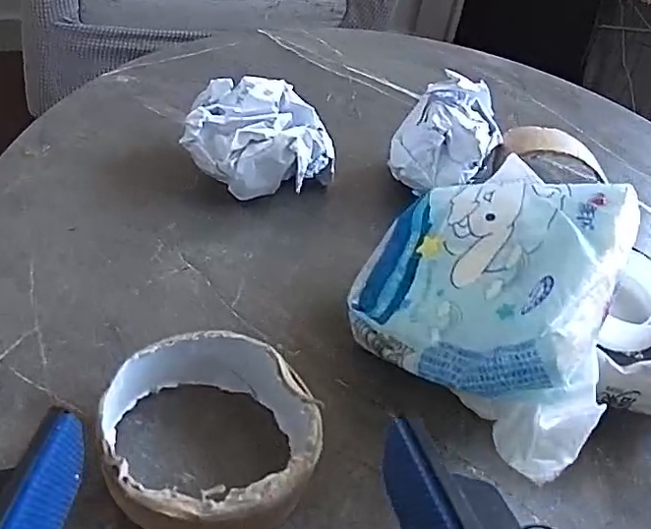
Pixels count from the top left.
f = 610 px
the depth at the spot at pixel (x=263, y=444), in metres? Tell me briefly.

From the lens, the spot at pixel (x=263, y=444) is about 0.145 metres away.

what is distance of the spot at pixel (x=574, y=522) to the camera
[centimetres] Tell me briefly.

The spot at pixel (x=574, y=522) has a depth from the camera of 14.5 centimetres.

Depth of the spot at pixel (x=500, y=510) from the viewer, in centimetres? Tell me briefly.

The distance between the lens and the spot at pixel (x=500, y=510) is 8.6 centimetres.

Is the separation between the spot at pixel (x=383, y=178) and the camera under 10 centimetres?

no

